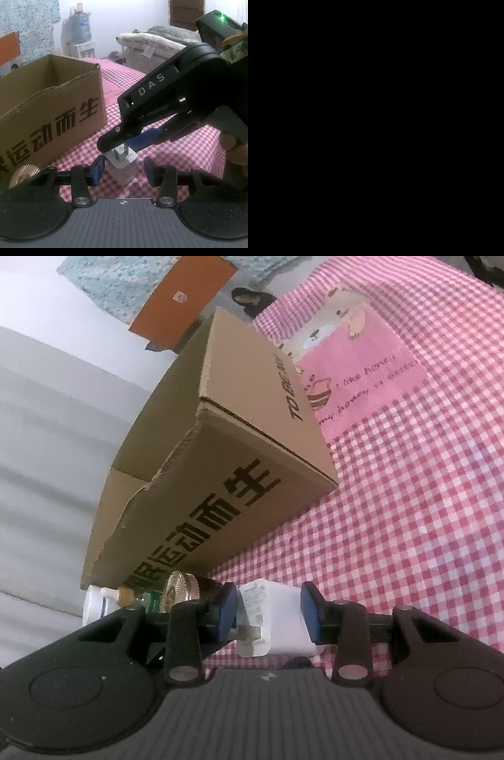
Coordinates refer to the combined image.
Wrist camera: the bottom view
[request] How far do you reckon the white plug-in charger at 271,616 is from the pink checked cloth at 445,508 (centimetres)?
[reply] ~10.8 cm.
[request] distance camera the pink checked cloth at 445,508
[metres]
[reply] ~0.130 m.
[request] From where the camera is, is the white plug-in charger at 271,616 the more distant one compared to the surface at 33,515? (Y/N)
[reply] N.
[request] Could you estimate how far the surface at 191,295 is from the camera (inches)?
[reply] ~33.1 in.
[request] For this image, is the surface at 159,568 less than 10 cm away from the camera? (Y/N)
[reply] N.
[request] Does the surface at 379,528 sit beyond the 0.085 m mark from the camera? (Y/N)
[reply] Y.
